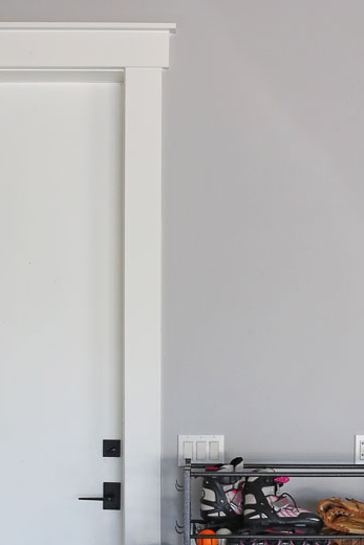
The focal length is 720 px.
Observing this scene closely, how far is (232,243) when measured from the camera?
2321 mm

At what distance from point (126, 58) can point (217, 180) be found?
46cm

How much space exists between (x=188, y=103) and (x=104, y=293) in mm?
659

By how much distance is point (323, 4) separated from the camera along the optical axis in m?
2.40

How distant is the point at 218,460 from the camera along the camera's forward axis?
7.36ft

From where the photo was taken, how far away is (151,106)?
2.36 metres

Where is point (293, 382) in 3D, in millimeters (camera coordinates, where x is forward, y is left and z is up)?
(2268, -358, -353)

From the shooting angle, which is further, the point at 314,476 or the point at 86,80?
the point at 86,80

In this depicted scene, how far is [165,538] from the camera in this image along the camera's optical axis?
2232 millimetres

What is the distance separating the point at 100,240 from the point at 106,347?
1.15ft

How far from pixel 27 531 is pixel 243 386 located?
88cm

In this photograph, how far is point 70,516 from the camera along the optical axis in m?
2.33

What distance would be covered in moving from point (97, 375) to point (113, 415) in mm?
143

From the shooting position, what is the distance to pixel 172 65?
2390mm

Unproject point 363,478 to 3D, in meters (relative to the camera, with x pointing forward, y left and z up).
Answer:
(2.24, -0.59, -0.67)

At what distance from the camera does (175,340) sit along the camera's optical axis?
7.52ft

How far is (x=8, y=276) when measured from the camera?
243 centimetres

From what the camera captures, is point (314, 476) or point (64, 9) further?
point (64, 9)

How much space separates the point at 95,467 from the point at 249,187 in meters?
1.04

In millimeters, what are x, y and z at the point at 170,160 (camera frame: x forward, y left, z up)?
(2358, 32, 340)
